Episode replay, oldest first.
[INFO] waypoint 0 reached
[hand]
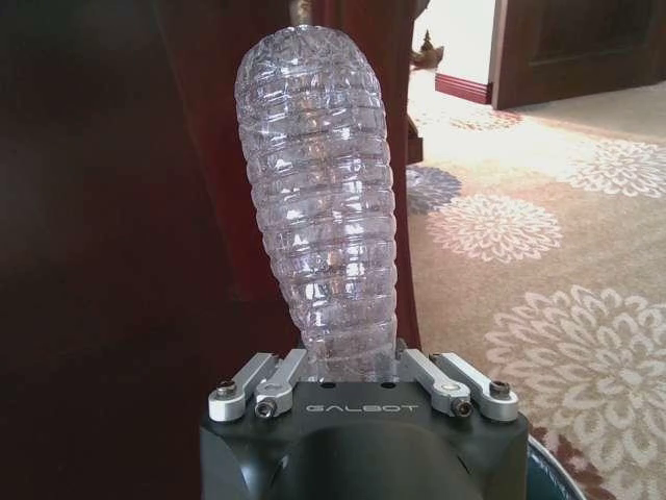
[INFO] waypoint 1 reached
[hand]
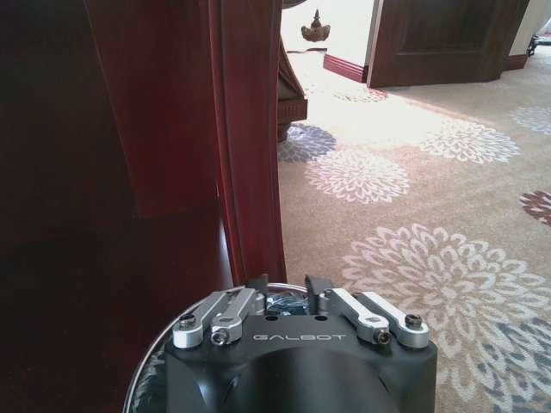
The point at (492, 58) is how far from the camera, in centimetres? 190.1
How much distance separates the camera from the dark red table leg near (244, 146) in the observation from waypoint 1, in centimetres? 35.6
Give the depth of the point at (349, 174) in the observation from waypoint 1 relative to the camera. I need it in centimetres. 105.5
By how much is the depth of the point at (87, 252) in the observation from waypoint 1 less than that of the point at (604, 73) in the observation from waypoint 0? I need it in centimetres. 108.2
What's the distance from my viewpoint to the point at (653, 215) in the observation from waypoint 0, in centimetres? 99.5
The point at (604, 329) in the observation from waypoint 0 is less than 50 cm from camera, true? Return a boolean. False
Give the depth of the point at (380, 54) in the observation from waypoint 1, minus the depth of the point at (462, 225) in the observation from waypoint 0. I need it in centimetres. 68.7
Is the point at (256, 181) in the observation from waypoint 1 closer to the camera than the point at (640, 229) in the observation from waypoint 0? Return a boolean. True
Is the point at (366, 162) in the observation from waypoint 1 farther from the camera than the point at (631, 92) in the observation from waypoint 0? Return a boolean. False
